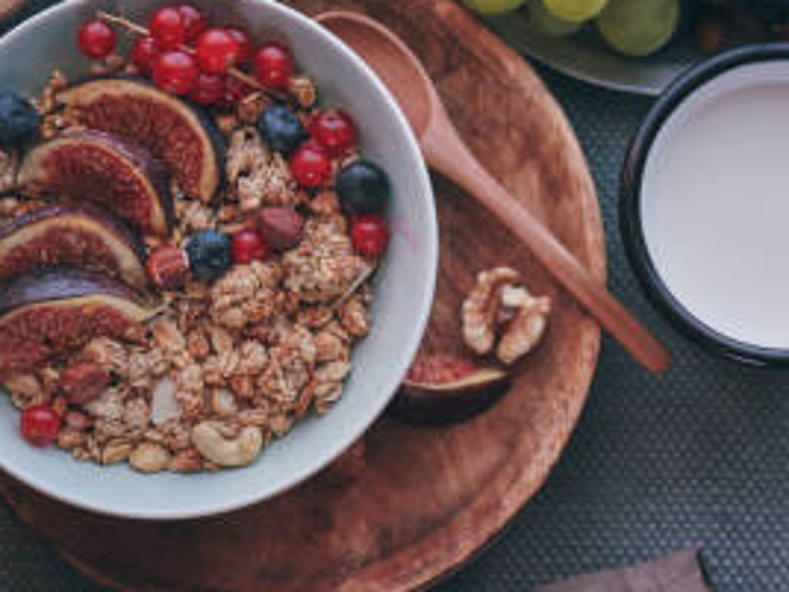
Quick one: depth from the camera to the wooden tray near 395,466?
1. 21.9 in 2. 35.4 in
1. 21.9 in

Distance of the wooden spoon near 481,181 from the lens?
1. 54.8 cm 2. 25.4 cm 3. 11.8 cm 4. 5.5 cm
1. 54.8 cm

